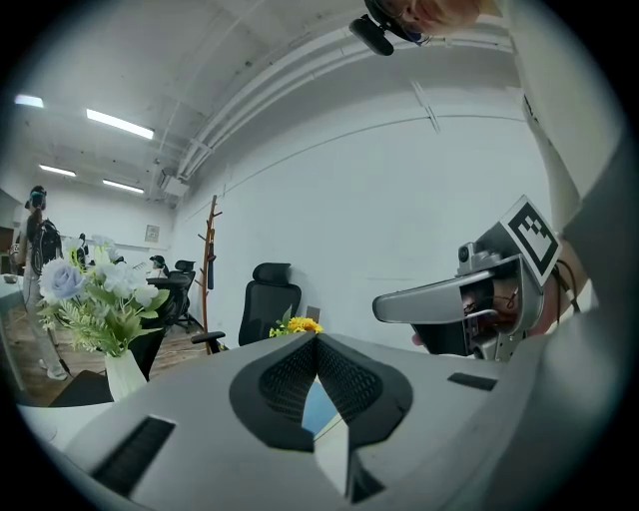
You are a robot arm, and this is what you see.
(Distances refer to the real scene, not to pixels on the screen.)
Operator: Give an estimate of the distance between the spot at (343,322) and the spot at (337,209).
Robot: approximately 0.72 m
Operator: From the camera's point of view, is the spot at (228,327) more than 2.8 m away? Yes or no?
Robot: no
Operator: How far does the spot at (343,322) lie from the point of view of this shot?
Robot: approximately 0.87 m
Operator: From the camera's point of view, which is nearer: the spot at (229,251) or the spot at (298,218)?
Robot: the spot at (298,218)
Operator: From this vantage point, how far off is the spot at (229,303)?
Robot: approximately 1.51 m
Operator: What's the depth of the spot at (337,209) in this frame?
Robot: approximately 0.96 m
